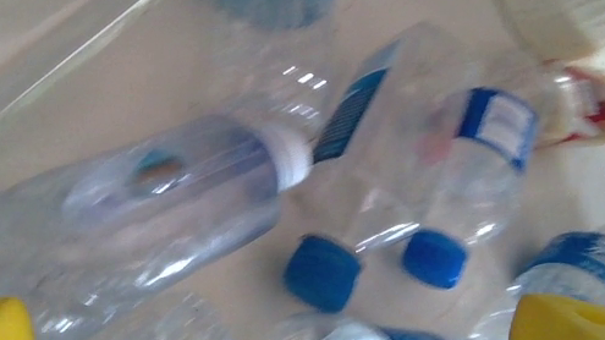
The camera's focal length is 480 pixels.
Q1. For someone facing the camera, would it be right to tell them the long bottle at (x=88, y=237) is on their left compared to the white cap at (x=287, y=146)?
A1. No.

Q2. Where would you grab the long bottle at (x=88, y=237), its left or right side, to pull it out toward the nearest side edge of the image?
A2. Left.

